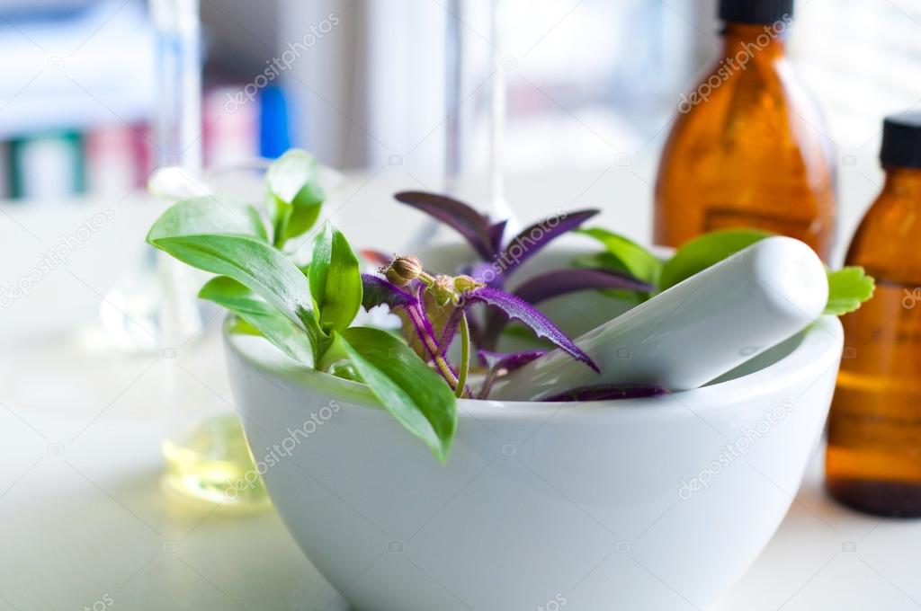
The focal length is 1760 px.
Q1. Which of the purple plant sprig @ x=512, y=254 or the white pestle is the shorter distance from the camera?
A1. The white pestle is closer.

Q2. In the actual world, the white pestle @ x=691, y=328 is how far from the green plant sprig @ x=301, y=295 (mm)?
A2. Straight line: 71 mm.

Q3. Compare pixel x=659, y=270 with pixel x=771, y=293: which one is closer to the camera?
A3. Pixel x=771, y=293, by the look of it.

